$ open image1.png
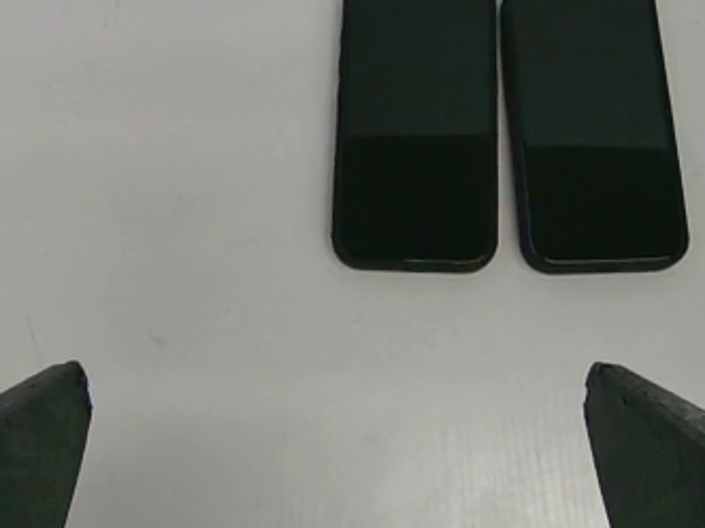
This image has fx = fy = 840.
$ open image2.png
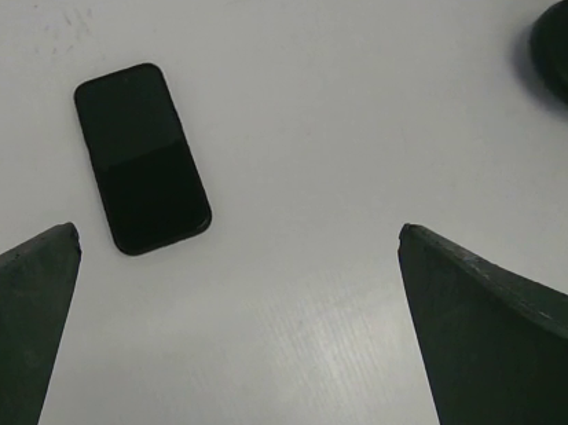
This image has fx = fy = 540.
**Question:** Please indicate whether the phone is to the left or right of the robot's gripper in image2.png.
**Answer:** left

